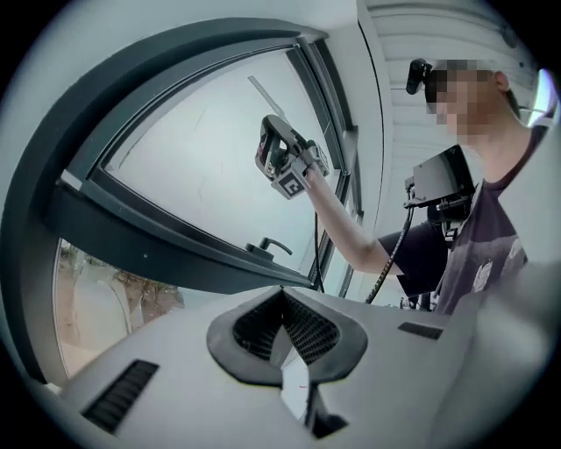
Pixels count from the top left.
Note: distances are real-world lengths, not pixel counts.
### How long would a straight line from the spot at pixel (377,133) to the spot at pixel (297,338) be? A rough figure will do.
In the real scene, the spot at pixel (377,133) and the spot at pixel (297,338) are separated by 173cm, point to point.

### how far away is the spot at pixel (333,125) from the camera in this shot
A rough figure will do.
The distance from the camera to the spot at pixel (333,125) is 57cm.

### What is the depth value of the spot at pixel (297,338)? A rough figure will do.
The estimated depth of the spot at pixel (297,338) from the camera is 8cm.

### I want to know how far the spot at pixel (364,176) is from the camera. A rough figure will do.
The estimated depth of the spot at pixel (364,176) from the camera is 163cm.

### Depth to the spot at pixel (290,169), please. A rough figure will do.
Relative to the camera, the spot at pixel (290,169) sits at a depth of 23cm.

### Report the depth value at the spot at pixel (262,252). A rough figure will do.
The spot at pixel (262,252) appears at a camera distance of 37cm.

